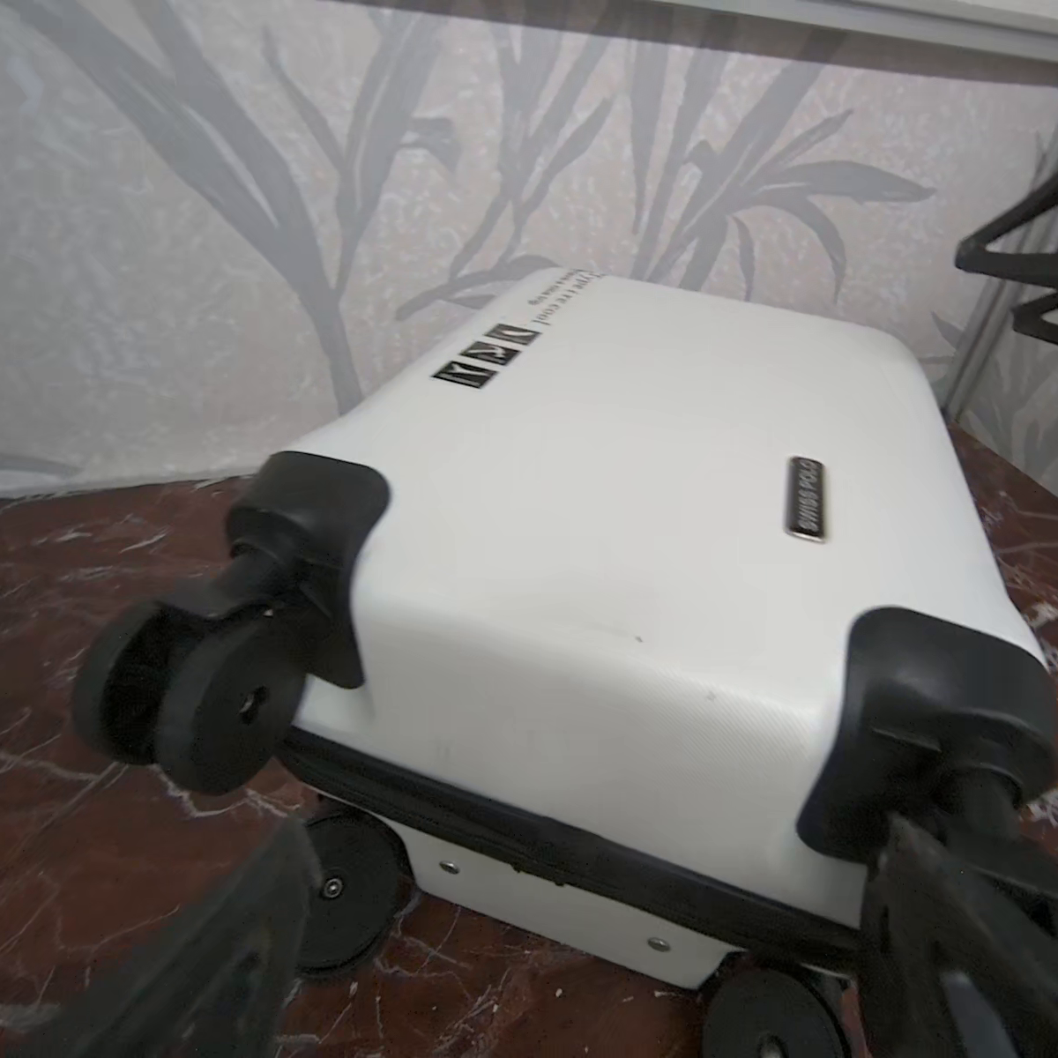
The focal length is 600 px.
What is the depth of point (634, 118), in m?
0.55
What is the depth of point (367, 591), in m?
0.20
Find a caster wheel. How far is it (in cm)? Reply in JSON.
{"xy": [771, 1016], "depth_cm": 25.0}
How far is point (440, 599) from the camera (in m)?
0.19
